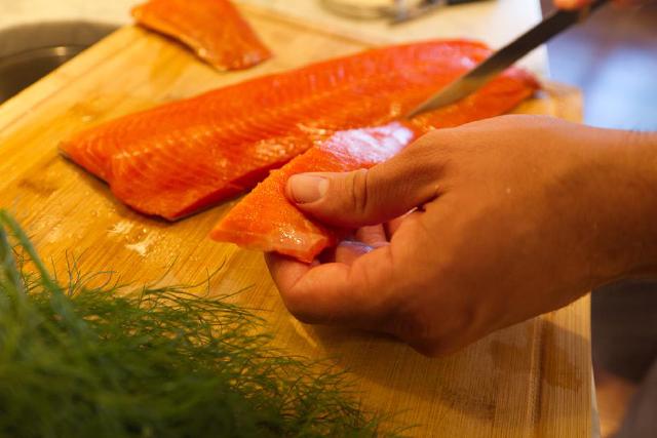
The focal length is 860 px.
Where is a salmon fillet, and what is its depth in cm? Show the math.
Location: (265, 123)
Edges: (92, 172), (528, 78)
Apparent size = √((528 - 92)² + (172 - 78)²) = 446 px
Real size ≈ 25.0 cm
Distance = focal length × real size / apparent size = 860 × 25.0 / 446 = 48.2 cm
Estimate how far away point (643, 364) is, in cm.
60.6
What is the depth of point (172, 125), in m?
0.476
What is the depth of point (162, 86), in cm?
53.4
